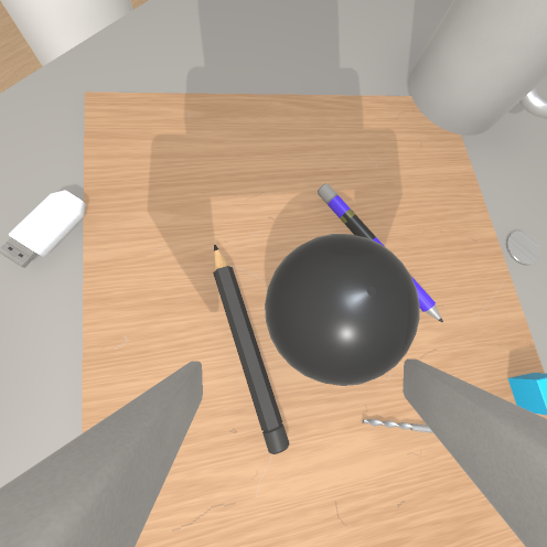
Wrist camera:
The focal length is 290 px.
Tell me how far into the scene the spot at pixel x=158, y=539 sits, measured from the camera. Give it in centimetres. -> Approx. 12.6cm.
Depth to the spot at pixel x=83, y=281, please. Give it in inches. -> Approx. 6.0in.
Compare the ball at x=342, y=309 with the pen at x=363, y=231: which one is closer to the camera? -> The ball.
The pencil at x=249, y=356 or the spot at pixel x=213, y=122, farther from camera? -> The spot at pixel x=213, y=122.
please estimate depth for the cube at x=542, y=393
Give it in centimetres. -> Approx. 15.0cm.
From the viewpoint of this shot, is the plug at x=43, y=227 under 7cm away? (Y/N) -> N.
